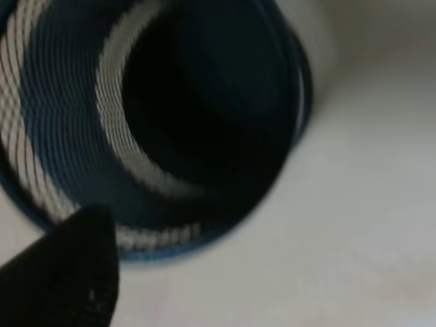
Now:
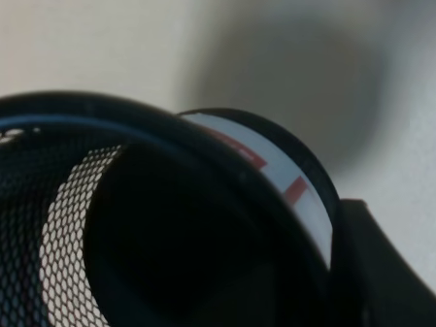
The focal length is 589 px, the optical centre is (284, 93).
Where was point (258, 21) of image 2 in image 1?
out of view
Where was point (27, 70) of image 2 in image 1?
out of view
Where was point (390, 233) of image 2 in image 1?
out of view
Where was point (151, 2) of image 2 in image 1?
out of view
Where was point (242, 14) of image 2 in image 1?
out of view
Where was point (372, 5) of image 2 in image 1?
out of view
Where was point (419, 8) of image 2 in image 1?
out of view
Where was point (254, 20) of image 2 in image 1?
out of view
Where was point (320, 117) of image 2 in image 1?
out of view
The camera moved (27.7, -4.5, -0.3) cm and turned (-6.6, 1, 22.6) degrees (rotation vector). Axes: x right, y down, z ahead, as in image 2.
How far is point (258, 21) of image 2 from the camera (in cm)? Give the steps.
Same point in image 1: out of view, so can't triangulate
Depth by eye ≈ 23.8 cm
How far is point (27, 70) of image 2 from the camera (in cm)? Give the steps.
Same point in image 1: out of view, so can't triangulate
Depth by eye ≈ 24.5 cm
